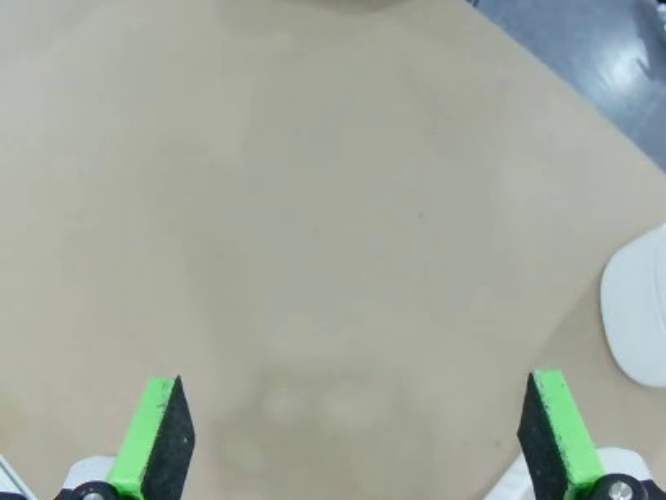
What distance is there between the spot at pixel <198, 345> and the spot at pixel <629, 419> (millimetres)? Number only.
362
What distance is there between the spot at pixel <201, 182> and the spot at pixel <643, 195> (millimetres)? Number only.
401
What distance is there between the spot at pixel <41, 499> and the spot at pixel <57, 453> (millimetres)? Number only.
42
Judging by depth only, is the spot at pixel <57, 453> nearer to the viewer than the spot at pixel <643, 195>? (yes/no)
yes
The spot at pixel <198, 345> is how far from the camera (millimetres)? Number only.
449
